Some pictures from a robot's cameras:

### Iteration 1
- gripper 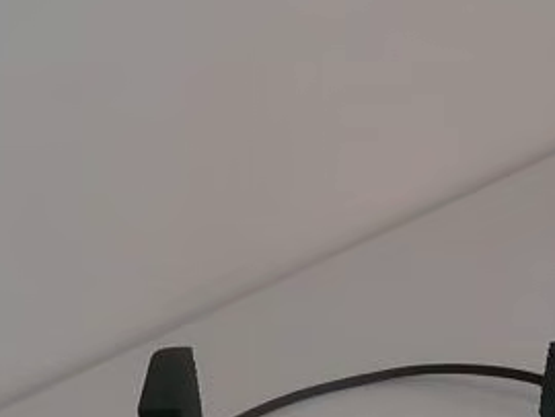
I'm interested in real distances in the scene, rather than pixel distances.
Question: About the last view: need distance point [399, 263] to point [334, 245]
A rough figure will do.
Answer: 5 cm

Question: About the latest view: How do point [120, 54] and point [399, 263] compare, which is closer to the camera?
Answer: Point [120, 54]


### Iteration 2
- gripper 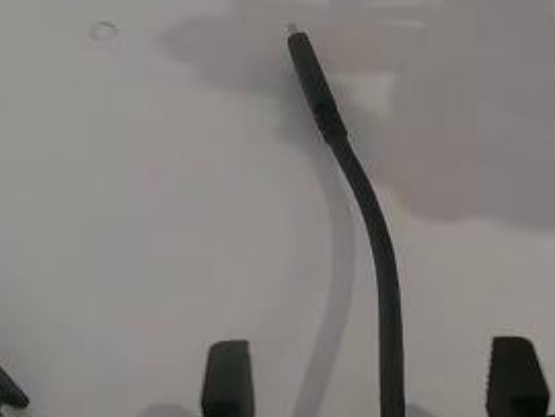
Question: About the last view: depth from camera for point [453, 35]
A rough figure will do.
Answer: 26 cm

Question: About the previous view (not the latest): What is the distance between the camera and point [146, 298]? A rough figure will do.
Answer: 46 cm

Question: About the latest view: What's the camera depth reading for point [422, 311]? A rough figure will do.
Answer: 20 cm

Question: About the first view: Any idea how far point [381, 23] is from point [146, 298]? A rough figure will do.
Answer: 21 cm

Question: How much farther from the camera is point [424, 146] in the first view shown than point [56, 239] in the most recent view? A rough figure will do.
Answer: 32 cm

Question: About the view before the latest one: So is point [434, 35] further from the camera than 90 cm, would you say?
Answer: No

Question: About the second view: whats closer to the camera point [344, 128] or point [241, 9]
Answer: Point [344, 128]

